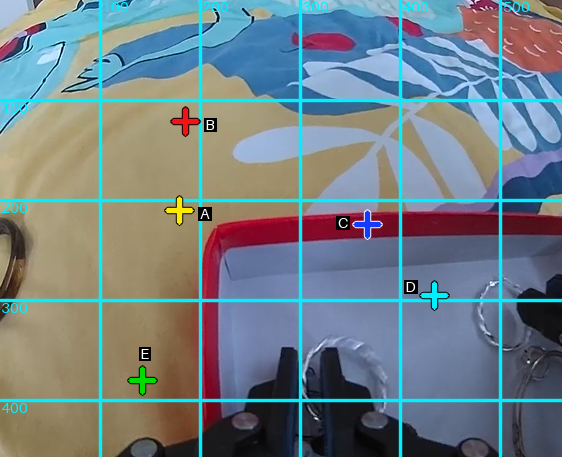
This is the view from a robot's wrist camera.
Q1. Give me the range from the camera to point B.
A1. Roughly 199 millimeters.

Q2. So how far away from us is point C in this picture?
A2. Approximately 121 millimeters.

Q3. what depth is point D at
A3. 137 millimeters.

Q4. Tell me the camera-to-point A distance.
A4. I'd say 159 millimeters.

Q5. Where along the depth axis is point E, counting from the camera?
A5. It's roughly 112 millimeters from the lens.

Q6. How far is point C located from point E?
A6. 108 millimeters or so.

